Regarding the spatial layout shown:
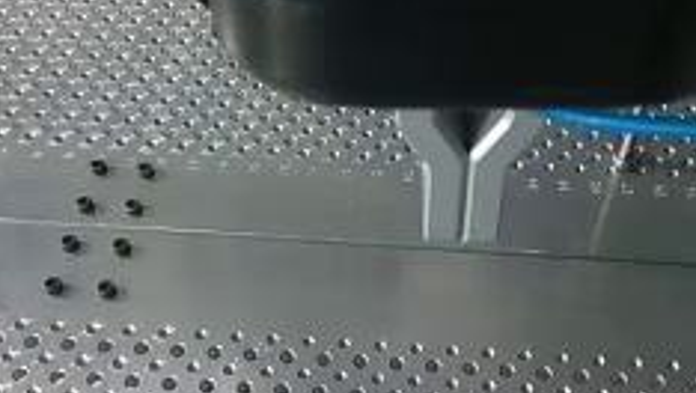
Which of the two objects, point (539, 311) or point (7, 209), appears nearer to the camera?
point (539, 311)

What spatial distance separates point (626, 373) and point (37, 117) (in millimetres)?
410

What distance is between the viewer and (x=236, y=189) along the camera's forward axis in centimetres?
57.4

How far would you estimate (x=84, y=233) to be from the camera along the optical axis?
553 mm

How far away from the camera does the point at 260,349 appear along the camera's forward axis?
500 millimetres

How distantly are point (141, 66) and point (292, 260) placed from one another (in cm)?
20.4

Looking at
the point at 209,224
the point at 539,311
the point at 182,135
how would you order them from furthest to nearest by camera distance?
the point at 182,135 → the point at 209,224 → the point at 539,311

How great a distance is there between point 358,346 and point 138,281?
0.135m

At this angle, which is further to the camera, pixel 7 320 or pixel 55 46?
pixel 55 46

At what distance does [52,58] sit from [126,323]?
0.236m

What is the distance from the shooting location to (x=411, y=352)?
0.497m

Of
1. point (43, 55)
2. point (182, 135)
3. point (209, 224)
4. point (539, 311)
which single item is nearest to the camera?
point (539, 311)

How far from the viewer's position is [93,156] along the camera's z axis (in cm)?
59.3

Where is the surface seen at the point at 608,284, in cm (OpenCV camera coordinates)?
(15.2, 5.1, 52.2)

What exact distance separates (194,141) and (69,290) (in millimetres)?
129

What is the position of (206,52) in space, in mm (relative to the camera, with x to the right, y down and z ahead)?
(-102, -104, 657)

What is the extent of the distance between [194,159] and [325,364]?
17.2 cm

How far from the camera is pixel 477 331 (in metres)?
0.504

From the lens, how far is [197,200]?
1.862 feet

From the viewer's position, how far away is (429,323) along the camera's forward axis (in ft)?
1.667

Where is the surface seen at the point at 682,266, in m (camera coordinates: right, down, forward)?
(0.199, 0.042, 0.529)

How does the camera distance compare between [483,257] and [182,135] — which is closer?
[483,257]

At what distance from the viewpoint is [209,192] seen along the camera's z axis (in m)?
0.572
